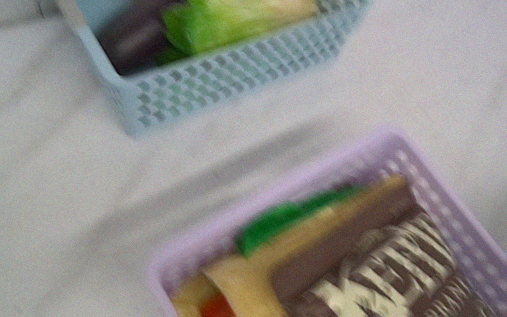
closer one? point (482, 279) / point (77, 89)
Point (482, 279)
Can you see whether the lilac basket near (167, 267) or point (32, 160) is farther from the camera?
Point (32, 160)
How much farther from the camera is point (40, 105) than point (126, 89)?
About 2 inches
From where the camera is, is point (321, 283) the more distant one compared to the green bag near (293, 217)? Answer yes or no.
No
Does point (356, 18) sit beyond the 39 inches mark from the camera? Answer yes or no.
No
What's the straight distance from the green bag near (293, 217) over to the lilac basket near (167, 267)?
About 4 inches
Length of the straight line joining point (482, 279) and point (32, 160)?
About 16 inches
